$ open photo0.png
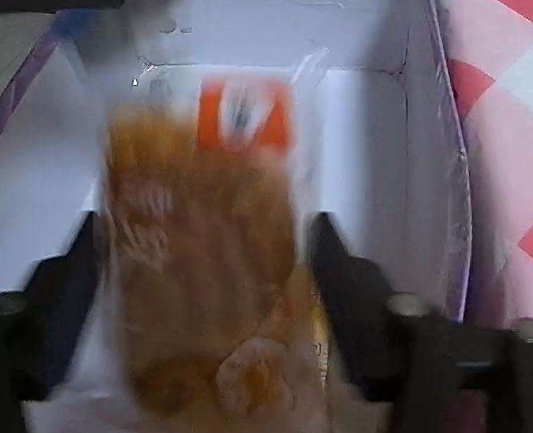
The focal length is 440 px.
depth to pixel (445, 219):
17.1 cm
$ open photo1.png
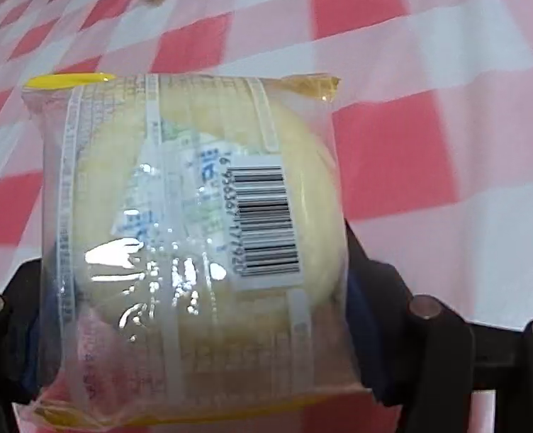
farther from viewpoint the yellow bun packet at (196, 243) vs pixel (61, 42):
pixel (61, 42)
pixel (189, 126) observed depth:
9.0 cm
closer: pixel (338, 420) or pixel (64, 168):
pixel (64, 168)
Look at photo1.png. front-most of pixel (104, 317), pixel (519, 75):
pixel (104, 317)
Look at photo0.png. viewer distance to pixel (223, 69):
34.0 cm
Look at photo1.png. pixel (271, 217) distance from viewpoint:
8.8 cm
